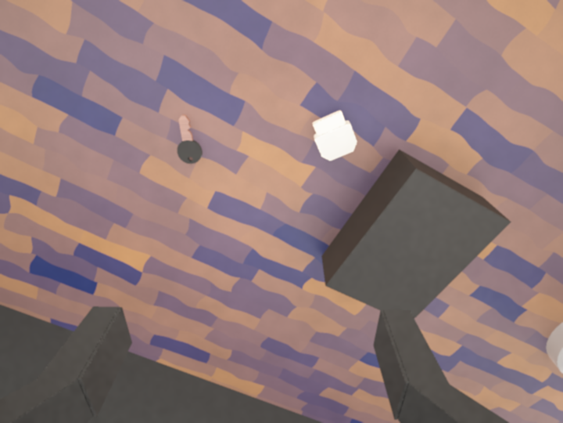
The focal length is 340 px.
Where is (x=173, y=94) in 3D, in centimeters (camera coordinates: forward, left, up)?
(24.7, 7.9, 8.5)

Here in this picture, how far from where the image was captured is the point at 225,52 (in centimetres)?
23.3

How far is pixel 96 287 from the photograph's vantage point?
1.103 feet

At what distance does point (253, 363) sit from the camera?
0.384 meters

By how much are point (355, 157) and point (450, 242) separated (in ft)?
0.311

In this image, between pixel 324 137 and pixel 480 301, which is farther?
pixel 480 301

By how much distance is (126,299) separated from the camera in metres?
0.343

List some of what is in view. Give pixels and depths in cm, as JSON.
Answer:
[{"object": "plug", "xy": [334, 136], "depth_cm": 24.7}, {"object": "box", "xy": [409, 237], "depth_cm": 24.9}, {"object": "key", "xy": [188, 143], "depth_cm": 26.1}]

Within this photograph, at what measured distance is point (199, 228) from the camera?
0.301 metres

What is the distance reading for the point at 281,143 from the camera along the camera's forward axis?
0.860ft

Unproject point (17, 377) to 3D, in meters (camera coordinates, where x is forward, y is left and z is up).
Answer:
(0.507, 0.394, -0.248)

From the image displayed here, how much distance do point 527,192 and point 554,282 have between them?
0.352ft

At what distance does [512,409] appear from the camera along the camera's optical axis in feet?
1.343

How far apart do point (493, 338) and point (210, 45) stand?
1.258ft

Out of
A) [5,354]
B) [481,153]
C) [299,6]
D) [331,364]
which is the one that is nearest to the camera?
[299,6]

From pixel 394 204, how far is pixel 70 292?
320 millimetres

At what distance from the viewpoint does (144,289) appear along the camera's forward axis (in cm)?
33.6

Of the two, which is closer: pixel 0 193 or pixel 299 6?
pixel 299 6
